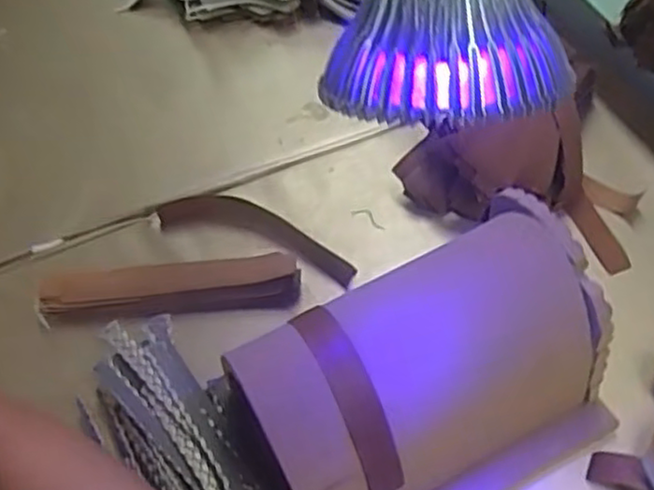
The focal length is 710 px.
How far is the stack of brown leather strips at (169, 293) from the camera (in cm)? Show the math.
Edge pixels: (38, 303), (300, 276)
Physical size ~ 18.6 cm
Size in pixels = sqrt((300 - 38)**2 + (303 - 276)**2) = 263 px
Depth = focal length * physical size / size in pixels = 710 * 18.6 / 263 = 50.2 cm
